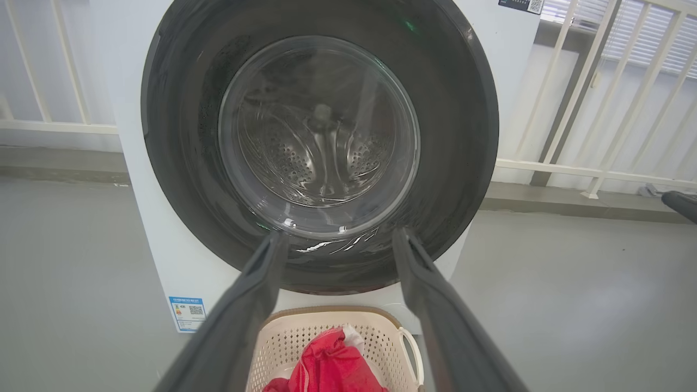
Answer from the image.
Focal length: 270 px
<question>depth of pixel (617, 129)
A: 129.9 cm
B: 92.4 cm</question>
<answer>A</answer>
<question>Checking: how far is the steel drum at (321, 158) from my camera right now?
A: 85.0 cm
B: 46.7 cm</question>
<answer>B</answer>
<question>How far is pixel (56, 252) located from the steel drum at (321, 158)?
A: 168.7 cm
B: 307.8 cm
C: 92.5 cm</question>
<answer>C</answer>
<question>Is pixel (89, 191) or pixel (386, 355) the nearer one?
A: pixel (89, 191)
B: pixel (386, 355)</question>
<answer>B</answer>
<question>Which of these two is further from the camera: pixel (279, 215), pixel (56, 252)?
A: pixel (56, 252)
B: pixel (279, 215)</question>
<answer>A</answer>
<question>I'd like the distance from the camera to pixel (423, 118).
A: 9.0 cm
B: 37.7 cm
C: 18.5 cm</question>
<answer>B</answer>
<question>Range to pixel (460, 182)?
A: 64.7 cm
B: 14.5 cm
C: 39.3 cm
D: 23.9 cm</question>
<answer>C</answer>
